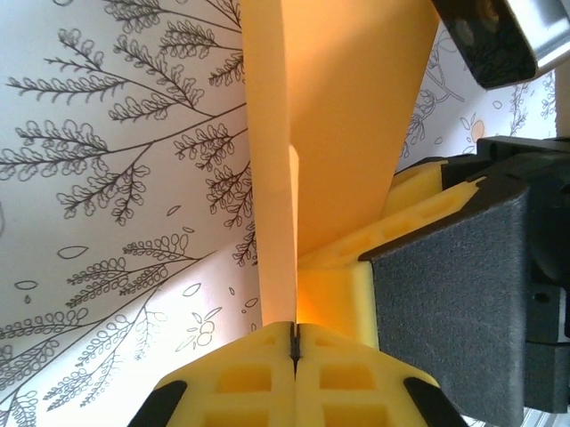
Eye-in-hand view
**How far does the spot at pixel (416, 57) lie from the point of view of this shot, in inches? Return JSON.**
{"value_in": 4.7}

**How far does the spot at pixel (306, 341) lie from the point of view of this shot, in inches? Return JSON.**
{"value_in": 3.1}

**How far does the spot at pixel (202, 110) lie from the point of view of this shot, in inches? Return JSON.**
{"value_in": 4.3}

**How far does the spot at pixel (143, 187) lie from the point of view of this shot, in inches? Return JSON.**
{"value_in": 4.0}

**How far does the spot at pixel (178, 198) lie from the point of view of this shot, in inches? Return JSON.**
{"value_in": 4.3}

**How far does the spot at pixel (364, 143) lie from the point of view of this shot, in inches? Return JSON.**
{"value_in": 4.9}

